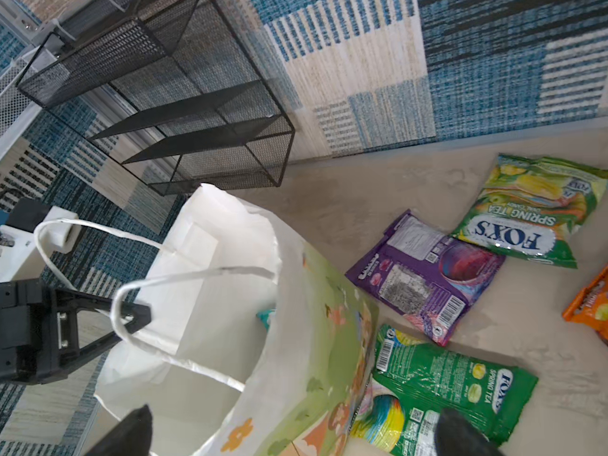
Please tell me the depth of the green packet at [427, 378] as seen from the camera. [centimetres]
Approx. 35.9 centimetres

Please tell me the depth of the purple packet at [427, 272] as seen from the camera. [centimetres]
Approx. 41.6 centimetres

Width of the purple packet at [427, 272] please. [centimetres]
Approx. 14.3 centimetres

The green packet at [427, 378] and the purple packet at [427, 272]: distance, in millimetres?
Approx. 125 millimetres

